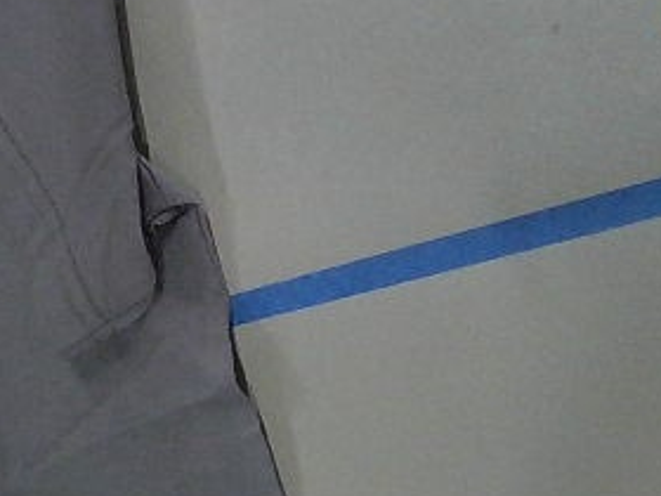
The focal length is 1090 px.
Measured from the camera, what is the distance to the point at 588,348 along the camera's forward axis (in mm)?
308

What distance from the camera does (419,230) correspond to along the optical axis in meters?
0.32

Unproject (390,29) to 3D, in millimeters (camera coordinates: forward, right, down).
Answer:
(321, 18, -64)

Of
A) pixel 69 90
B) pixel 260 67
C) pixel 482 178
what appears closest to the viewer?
pixel 482 178

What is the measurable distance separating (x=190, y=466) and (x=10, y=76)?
144mm

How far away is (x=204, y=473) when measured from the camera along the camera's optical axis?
348mm

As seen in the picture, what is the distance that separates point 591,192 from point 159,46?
0.14 metres

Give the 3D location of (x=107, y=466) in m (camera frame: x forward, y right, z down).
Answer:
(0.360, -0.074, 0.072)

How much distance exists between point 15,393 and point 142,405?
50 millimetres

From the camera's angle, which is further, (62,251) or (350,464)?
(62,251)

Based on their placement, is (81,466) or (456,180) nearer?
(456,180)

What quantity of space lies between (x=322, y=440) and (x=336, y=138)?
3.62 inches

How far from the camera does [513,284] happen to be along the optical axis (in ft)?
1.03

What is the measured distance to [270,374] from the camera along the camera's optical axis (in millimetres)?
341

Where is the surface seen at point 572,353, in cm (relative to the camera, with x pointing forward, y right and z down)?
(31.0, 6.7, 2.9)

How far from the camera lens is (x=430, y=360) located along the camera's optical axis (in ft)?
1.06

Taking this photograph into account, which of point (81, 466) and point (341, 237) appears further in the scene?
point (81, 466)

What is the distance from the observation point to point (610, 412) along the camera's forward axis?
1.008 ft

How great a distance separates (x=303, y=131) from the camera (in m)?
0.33

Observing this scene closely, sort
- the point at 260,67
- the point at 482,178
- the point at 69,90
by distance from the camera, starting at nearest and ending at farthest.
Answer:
the point at 482,178
the point at 260,67
the point at 69,90

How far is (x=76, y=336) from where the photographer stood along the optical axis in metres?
0.36

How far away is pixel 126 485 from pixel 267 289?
0.270ft

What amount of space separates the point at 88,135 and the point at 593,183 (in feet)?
0.53
